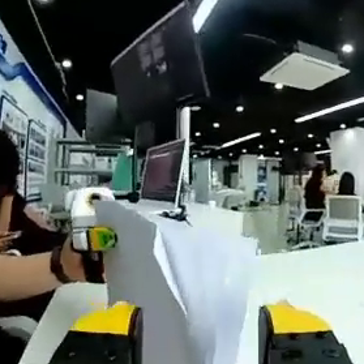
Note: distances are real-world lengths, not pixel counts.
### Distance from the spot at pixel (245, 48) to the spot at pixel (343, 99)?
Roughly 2.40 m.

### How far is the spot at pixel (342, 300) from me, looking through this camera?
0.44 m or so.

### depth of the spot at pixel (245, 48)
It's roughly 3.28 m from the lens.

### quick check: the spot at pixel (343, 99) or the spot at pixel (4, 88) closer to cam?
I'd say the spot at pixel (4, 88).

### The spot at pixel (253, 4) and the spot at pixel (171, 89): which of them is farther from the lens?
Farther: the spot at pixel (253, 4)

### Let me know the depth of the spot at pixel (240, 12).
It's 2.54 m away.

